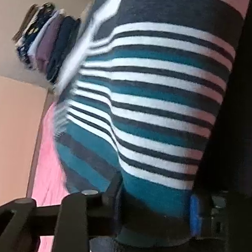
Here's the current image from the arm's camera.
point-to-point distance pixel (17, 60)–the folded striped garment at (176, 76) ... 158 centimetres.
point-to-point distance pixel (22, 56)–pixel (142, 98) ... 147 centimetres.
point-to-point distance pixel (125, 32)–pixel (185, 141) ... 5 centimetres.
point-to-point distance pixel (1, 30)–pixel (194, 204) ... 168 centimetres.
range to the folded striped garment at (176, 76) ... 12 centimetres.
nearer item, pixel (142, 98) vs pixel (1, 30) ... Pixel (142, 98).
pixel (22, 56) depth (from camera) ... 145 centimetres.
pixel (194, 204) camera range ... 11 centimetres.
